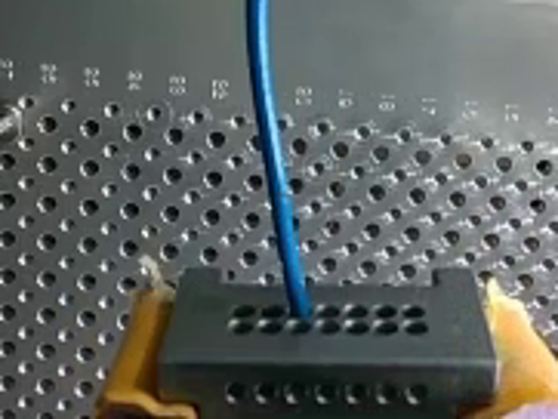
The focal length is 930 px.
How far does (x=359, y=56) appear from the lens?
43.1cm

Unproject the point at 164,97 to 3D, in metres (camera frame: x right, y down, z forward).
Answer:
(-0.054, -0.053, 0.440)

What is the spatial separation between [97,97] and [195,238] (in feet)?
0.277

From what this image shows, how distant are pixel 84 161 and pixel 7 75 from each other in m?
0.053

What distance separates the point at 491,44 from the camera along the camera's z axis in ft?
1.402

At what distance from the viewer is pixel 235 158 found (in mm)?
453

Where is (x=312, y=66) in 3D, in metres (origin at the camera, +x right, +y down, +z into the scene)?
(0.016, -0.067, 0.433)

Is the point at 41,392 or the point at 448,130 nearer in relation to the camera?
the point at 448,130

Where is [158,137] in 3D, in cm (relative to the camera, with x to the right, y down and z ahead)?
(-5.8, -3.5, 44.6)

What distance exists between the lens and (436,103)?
437 millimetres

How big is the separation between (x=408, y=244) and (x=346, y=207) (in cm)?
3.7

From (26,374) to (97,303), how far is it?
5.6 centimetres

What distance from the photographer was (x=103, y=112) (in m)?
0.444

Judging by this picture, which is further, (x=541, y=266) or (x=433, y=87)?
(x=541, y=266)

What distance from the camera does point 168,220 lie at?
18.16 inches

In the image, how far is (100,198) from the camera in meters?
0.457

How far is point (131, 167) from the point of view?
0.457 metres

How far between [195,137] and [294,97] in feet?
0.168

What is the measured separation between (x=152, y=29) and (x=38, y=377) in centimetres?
19.2

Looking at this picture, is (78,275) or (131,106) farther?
(78,275)

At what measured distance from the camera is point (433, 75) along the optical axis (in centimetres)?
43.3
